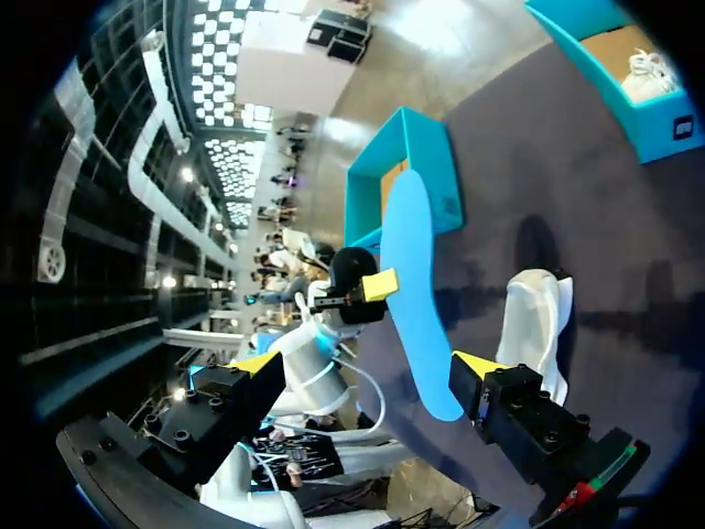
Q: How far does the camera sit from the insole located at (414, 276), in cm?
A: Roughly 20.1 cm from the viewpoint.
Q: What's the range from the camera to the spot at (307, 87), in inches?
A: It's about 164.2 in away.
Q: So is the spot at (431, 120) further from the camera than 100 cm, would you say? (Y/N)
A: N
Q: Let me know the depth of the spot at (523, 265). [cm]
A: It's about 34.0 cm away.
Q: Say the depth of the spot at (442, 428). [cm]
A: The spot at (442, 428) sits about 46.5 cm away.
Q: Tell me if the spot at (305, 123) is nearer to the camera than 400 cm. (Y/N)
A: N
